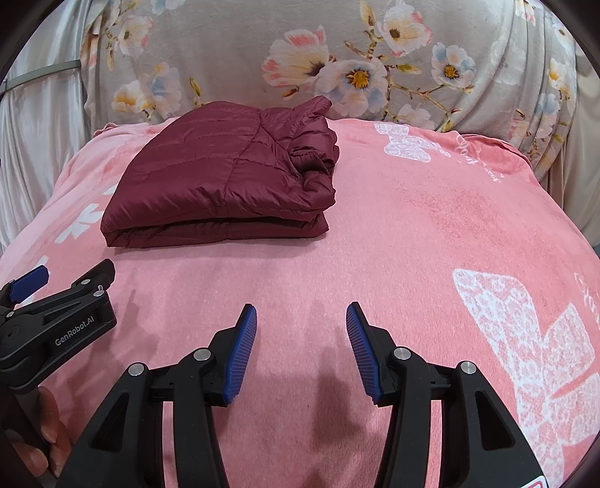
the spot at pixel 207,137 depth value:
0.226 metres
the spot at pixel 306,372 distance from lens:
0.124 metres
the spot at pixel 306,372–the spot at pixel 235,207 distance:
0.130 metres
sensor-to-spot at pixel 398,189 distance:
0.304 metres
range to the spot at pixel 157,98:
0.521 metres
